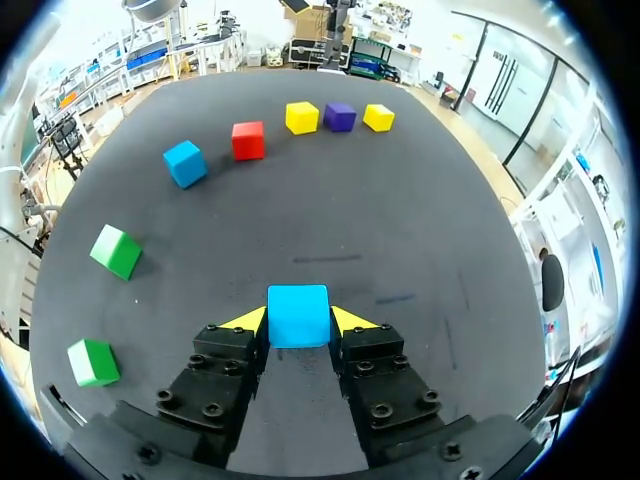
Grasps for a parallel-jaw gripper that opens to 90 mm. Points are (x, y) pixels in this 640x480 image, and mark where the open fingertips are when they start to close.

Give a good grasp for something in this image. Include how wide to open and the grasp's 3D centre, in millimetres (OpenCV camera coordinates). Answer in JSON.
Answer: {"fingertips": [[159, 189], [212, 152]], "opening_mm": 69, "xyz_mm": [-119, -64, 180]}

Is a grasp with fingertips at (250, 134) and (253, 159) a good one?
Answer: Yes

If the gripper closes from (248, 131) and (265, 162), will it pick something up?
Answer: Yes

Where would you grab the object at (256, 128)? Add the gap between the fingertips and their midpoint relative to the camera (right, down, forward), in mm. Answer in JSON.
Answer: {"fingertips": [[225, 149], [274, 144]], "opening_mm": 53, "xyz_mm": [-59, -91, 204]}

